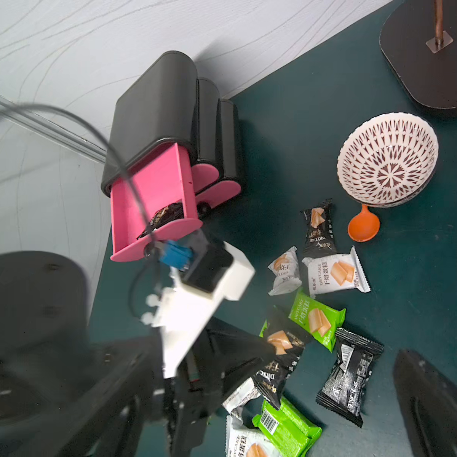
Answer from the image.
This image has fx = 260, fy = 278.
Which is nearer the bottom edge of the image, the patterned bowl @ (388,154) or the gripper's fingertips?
The gripper's fingertips.

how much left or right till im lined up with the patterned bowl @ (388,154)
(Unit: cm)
16.2 centimetres right.

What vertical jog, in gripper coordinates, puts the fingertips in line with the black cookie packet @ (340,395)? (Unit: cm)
21.3 centimetres down.

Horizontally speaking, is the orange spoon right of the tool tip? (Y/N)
Y.

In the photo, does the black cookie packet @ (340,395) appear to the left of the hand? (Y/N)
N.

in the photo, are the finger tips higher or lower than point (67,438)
Higher.

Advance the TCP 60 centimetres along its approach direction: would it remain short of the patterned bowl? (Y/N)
N.

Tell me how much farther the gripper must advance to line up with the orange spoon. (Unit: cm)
24.9 centimetres.

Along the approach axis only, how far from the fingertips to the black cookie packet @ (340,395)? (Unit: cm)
12.2 centimetres.

